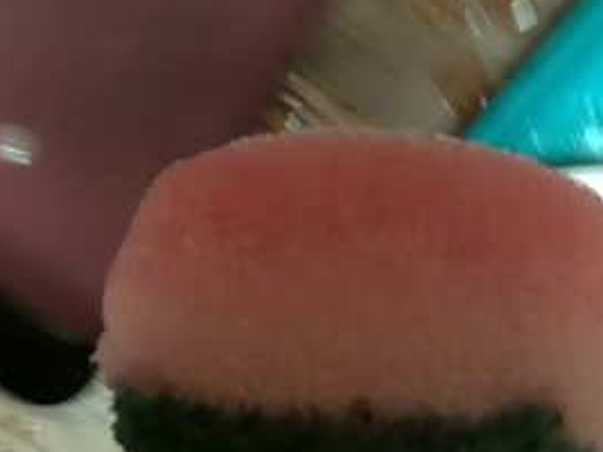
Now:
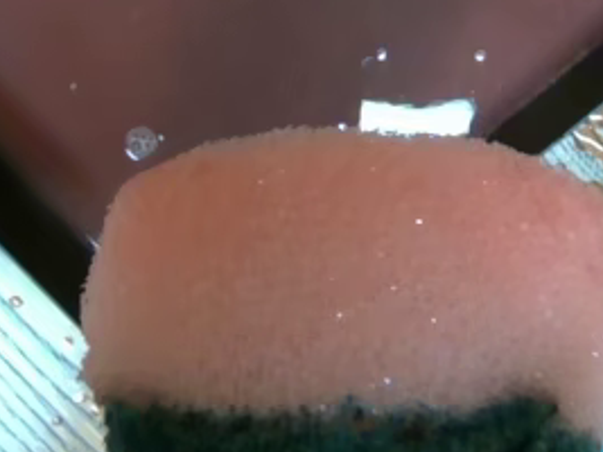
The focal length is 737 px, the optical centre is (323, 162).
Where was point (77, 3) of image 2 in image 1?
out of view
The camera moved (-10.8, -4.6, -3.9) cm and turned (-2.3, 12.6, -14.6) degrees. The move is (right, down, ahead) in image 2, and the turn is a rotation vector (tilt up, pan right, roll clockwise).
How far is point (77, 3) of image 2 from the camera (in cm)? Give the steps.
In image 1: out of view, so can't triangulate
Depth: about 26.4 cm
